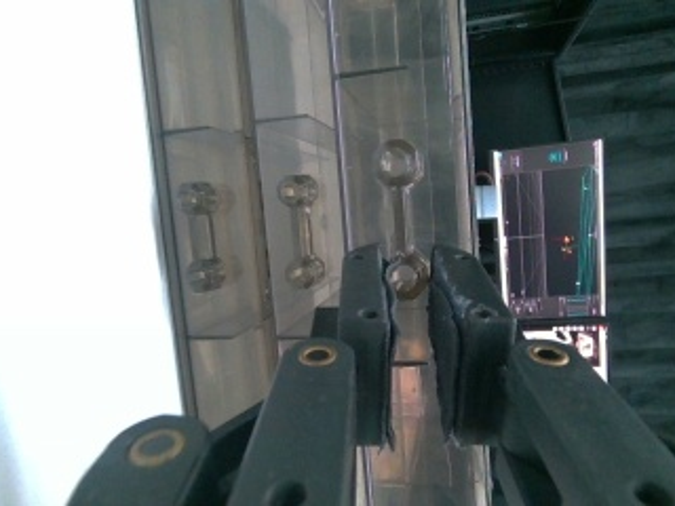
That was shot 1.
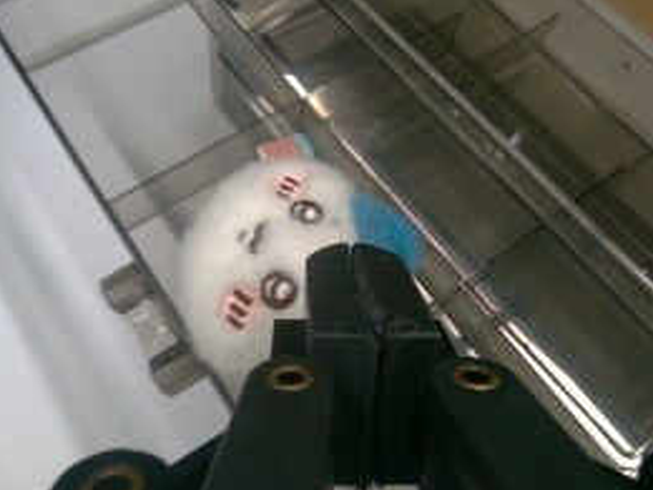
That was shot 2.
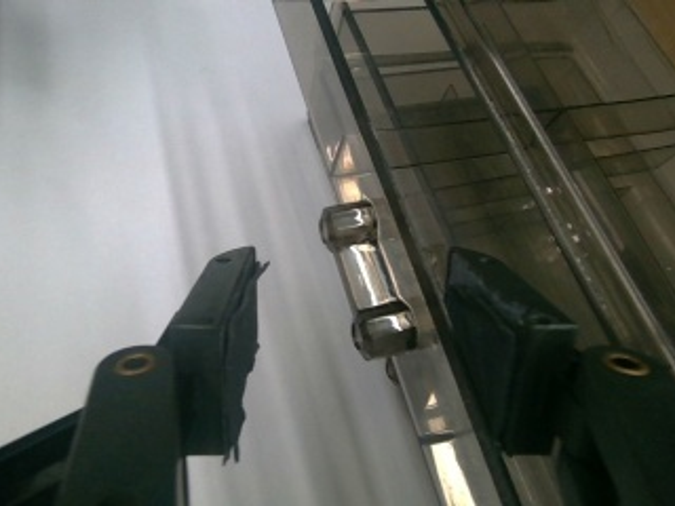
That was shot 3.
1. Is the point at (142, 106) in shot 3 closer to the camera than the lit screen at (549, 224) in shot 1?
yes
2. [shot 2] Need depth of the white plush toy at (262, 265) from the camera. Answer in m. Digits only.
0.117
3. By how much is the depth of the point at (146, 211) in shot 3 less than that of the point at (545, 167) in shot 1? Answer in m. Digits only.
1.405
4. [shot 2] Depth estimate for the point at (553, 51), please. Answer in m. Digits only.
0.256
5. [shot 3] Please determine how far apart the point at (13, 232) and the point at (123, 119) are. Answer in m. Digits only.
0.070
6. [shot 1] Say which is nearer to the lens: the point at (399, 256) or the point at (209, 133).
point at (399, 256)
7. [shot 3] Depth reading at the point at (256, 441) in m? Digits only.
0.161
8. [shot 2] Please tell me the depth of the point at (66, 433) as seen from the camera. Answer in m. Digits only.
0.192
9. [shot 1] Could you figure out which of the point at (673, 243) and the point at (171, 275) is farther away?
point at (673, 243)
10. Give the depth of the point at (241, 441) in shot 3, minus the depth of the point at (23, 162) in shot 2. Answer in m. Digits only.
-0.082
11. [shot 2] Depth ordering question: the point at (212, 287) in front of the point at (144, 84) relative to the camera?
yes
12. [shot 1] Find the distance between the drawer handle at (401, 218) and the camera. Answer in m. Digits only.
0.119
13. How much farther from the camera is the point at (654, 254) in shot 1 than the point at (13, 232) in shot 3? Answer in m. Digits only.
1.716
